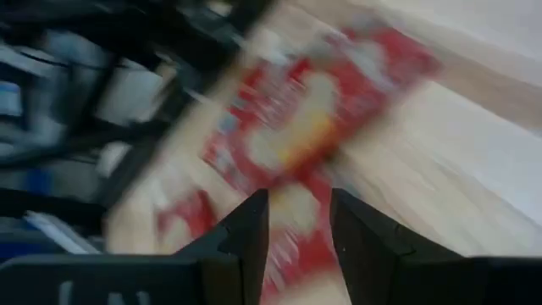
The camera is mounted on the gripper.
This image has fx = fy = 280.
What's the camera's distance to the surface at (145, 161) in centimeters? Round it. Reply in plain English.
I'd say 49 cm.

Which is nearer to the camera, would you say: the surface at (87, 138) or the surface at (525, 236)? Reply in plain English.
Closer: the surface at (525, 236)

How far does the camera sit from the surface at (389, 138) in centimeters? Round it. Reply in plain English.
24 cm.

